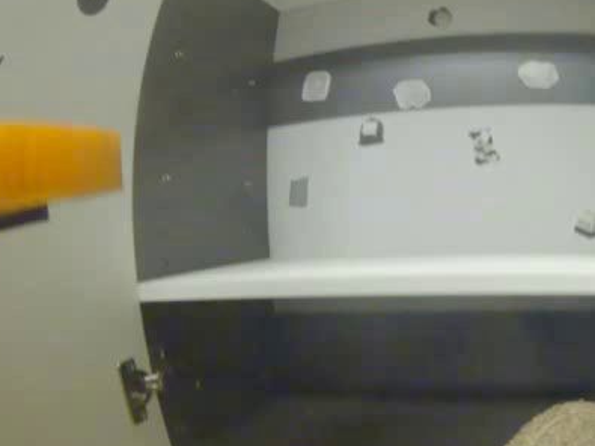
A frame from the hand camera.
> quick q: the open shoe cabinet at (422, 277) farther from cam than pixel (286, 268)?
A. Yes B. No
B.
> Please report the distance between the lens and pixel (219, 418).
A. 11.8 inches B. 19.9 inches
B.
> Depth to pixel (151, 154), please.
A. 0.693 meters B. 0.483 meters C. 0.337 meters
B.
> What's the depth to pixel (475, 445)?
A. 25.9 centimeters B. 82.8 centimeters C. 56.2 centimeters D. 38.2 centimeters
D.
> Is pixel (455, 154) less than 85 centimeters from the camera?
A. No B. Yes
B.
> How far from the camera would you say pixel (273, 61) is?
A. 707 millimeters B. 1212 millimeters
A.
